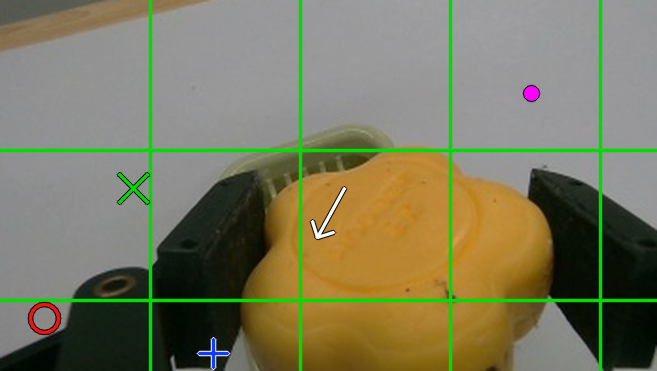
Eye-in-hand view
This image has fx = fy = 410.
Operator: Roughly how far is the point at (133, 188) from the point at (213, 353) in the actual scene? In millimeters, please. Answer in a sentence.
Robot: The 3D distance between the point at (133, 188) and the point at (213, 353) comes to 179 mm.
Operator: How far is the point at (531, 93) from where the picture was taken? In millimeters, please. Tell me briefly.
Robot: The point at (531, 93) sits 238 mm from the camera.
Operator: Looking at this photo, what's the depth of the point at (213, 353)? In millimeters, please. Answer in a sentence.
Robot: From the look of it, the point at (213, 353) is 71 mm from the camera.
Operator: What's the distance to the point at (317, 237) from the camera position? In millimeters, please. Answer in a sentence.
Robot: From the viewpoint of this photo, the point at (317, 237) is 78 mm away.
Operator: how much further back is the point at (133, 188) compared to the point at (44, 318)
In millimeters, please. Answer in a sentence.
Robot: The distance from the camera to the point at (133, 188) exceeds that to the point at (44, 318) by 33 mm.
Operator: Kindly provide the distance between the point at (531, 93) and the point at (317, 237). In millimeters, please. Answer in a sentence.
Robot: The point at (531, 93) and the point at (317, 237) sit about 212 mm from each other.
